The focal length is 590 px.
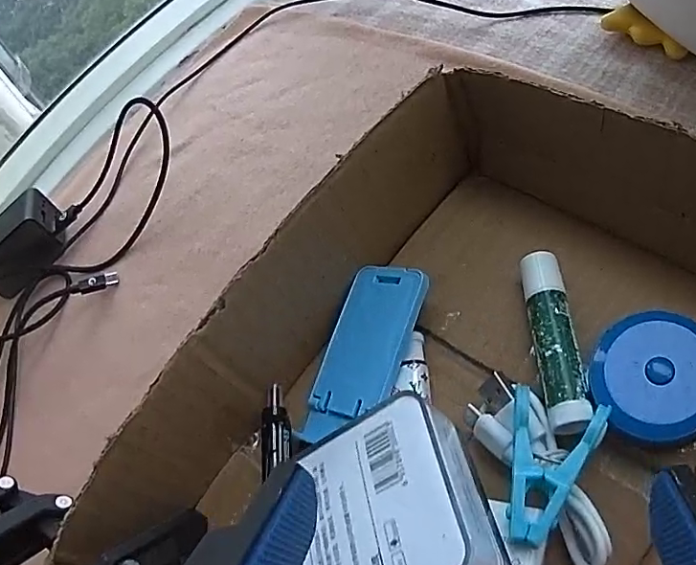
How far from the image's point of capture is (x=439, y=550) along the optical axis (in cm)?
14.3

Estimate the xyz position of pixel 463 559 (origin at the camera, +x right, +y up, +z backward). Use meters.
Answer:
(0.027, -0.071, -0.137)

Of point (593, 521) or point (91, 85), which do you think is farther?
point (91, 85)

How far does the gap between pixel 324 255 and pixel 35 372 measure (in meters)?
0.22

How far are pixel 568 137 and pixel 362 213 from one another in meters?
0.09

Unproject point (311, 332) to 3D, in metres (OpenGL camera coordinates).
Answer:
(-0.016, -0.021, -0.249)

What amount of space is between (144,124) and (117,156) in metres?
0.03

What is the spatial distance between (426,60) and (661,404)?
0.835 feet

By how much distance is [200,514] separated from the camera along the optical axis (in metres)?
0.23

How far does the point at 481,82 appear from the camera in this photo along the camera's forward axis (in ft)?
0.75

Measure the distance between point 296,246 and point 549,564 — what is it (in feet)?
0.48

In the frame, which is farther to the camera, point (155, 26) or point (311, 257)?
point (155, 26)

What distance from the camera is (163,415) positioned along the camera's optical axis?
8.22 inches

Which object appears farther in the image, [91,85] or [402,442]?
[91,85]

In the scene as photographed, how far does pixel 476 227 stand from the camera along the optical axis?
0.26 meters

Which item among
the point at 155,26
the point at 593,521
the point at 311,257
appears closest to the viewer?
the point at 593,521

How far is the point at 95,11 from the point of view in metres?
0.45

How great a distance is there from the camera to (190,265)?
32.3 centimetres

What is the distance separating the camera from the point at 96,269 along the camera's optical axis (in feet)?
1.17

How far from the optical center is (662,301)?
20.7 centimetres

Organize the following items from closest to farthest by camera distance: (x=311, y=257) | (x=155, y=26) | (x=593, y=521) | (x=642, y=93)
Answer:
(x=593, y=521)
(x=311, y=257)
(x=642, y=93)
(x=155, y=26)

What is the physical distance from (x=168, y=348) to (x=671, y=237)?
0.24 meters

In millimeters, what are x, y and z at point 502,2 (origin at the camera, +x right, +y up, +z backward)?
(96, 193, -362)
